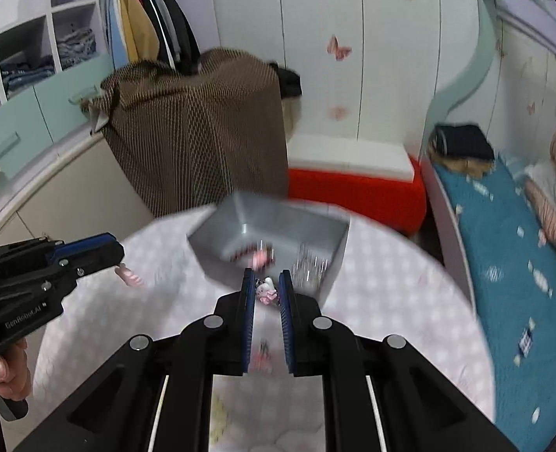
Looking at this photo, what's the depth of the spot at pixel (438, 172)?
Options: 13.6 inches | 22.0 inches | 35.7 inches | 8.4 inches
35.7 inches
Tell me the distance from the viewpoint to the spot at pixel (310, 118).
Options: 83.6 inches | 27.8 inches | 48.2 inches | 16.0 inches
48.2 inches
Which is further off, the spot at pixel (368, 151) or the spot at pixel (261, 184)?
Options: the spot at pixel (261, 184) | the spot at pixel (368, 151)
the spot at pixel (368, 151)
Range to the spot at pixel (364, 308)?
Options: 9.2 inches | 13.6 inches
9.2 inches
Does the camera see the spot at pixel (245, 195) from a shorter distance than the spot at pixel (143, 235)?
Options: Yes | No
Yes
If I drew a straight line from the spot at pixel (245, 195) to the spot at pixel (143, 235), how long would it be?
Options: 56.3 inches | 28.6 inches | 14.6 inches | 7.4 inches
7.4 inches
